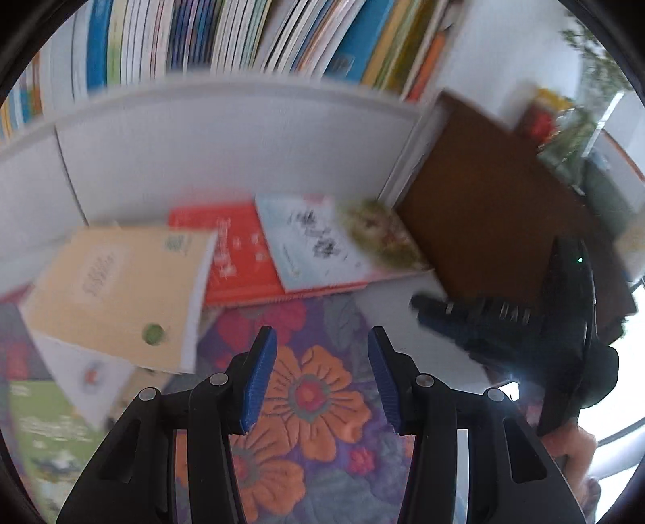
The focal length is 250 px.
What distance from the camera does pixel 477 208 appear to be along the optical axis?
280 mm

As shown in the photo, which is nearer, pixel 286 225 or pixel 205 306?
pixel 205 306

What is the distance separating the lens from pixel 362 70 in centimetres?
25.0

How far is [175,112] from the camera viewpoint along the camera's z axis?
0.192m

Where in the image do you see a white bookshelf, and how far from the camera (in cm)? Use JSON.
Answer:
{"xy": [238, 127], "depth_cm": 24.2}

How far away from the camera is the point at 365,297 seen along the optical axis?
0.926 feet

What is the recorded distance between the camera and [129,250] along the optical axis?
219 millimetres

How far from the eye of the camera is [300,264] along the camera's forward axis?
0.277 m

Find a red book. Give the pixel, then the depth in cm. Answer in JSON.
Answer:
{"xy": [238, 258], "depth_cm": 26.3}

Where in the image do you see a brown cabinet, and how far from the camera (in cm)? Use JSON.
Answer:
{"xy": [483, 210], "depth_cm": 27.1}

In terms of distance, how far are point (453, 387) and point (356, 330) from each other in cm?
14.5

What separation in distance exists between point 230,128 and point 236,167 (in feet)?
0.186

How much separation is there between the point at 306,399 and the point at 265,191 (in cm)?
27.1

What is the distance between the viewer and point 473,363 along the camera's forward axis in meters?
0.270

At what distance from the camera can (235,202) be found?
12.93 inches

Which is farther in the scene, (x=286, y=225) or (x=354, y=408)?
(x=286, y=225)

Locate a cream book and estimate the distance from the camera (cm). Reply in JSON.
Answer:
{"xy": [117, 290], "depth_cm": 18.6}

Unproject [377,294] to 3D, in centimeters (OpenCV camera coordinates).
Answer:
(6.9, 3.1, 29.0)

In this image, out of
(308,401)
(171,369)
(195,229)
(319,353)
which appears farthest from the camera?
(195,229)

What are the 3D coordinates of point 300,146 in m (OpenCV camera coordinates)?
(-0.025, -0.159, 0.294)

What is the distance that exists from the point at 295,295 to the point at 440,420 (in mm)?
203

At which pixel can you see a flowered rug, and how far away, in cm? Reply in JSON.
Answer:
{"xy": [310, 403], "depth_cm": 19.7}

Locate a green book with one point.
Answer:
(36, 435)
